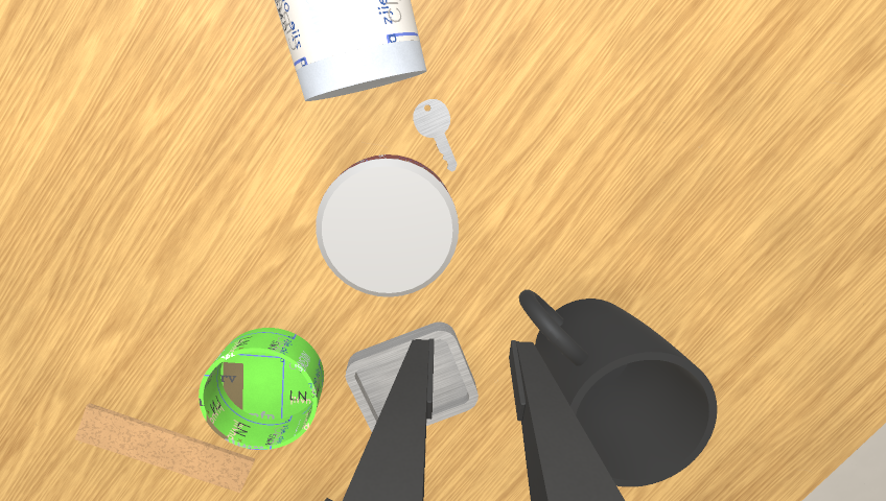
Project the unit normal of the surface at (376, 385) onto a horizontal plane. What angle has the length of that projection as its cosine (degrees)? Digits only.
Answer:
90
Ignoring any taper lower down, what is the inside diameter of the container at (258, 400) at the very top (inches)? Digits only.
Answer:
2.7
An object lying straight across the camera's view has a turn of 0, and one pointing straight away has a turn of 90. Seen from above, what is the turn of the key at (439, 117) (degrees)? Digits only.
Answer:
58
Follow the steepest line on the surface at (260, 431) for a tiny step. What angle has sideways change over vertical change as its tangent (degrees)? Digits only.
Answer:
1
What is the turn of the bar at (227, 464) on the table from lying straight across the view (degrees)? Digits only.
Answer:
25
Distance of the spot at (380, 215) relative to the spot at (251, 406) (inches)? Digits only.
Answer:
7.0
